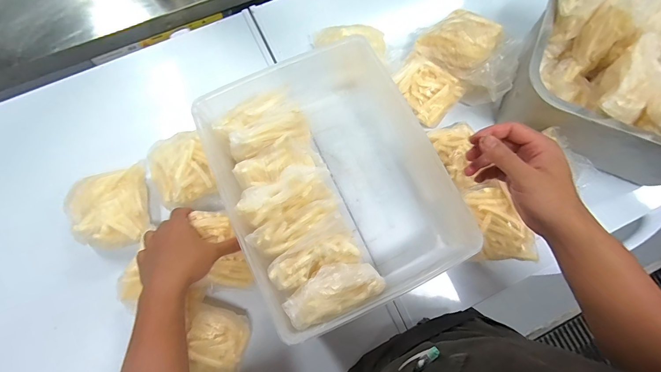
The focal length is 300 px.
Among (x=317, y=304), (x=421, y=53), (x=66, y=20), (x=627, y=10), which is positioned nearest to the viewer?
(x=317, y=304)

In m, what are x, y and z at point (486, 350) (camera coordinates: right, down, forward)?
(0.134, 0.141, 0.261)

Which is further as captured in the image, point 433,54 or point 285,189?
point 433,54

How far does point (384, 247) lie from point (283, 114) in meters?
0.269

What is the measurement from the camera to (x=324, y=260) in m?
0.399

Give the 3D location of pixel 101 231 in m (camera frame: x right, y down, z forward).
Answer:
(-0.346, 0.068, 0.459)

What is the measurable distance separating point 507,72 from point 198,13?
665 mm

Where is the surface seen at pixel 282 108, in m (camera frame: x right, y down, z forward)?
(-0.072, -0.115, 0.452)

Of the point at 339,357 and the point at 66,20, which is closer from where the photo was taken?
the point at 339,357

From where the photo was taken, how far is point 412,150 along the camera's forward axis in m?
0.467

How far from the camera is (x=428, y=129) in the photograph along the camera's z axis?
0.541 metres

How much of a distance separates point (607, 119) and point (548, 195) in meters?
0.210

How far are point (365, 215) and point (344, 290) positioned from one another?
0.172m

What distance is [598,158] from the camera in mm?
500

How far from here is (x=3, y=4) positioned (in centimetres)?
65.1

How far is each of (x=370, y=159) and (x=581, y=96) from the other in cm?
33.6

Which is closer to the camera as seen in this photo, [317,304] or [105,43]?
[317,304]

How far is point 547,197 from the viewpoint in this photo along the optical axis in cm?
29.4

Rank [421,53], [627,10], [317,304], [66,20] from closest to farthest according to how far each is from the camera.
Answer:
1. [317,304]
2. [627,10]
3. [421,53]
4. [66,20]

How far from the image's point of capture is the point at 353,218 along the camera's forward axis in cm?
51.5

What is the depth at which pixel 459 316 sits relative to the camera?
0.447 m

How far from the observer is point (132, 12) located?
67.0 centimetres

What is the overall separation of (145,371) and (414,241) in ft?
1.283
